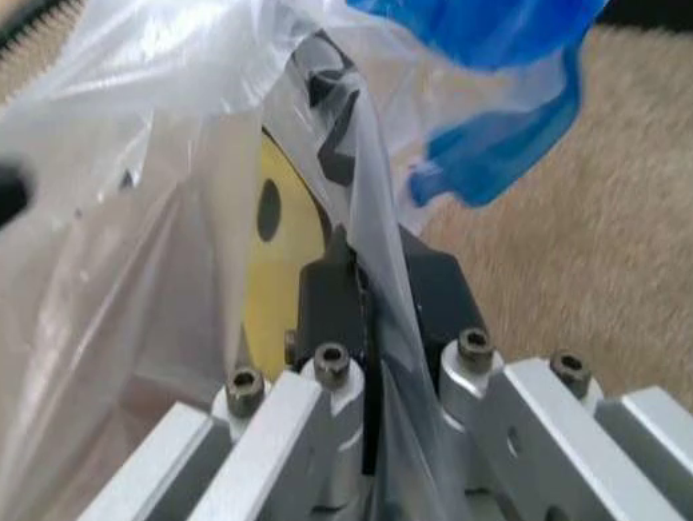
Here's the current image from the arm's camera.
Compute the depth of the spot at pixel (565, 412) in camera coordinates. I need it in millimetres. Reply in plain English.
I'd say 73 millimetres.

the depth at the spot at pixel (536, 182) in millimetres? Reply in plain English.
About 393 millimetres from the camera.

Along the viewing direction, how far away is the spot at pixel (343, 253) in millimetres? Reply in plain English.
Its depth is about 118 millimetres.

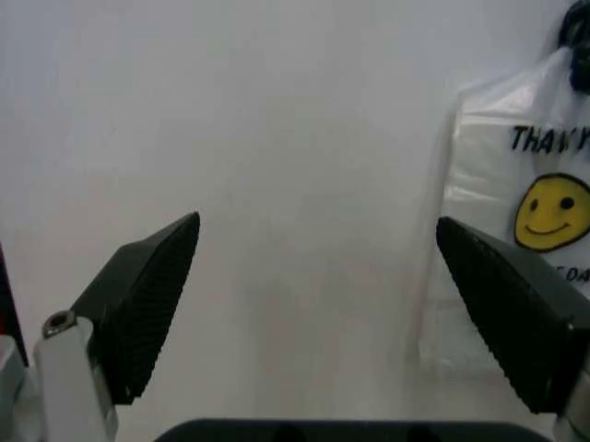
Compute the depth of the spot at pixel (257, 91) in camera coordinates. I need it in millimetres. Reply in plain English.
I'd say 398 millimetres.

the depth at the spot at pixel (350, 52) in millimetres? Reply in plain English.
About 389 millimetres from the camera.

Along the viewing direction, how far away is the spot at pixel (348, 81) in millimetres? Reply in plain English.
Its depth is about 397 millimetres.

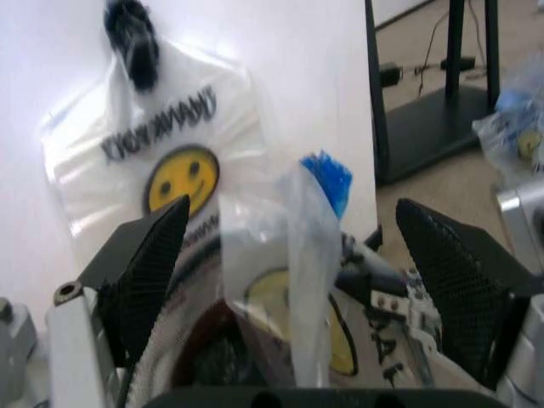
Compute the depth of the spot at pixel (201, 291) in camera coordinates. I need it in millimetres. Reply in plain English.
I'd say 493 millimetres.

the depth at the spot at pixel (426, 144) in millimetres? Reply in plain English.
About 1099 millimetres from the camera.

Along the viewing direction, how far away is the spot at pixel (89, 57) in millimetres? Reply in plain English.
Its depth is about 370 millimetres.

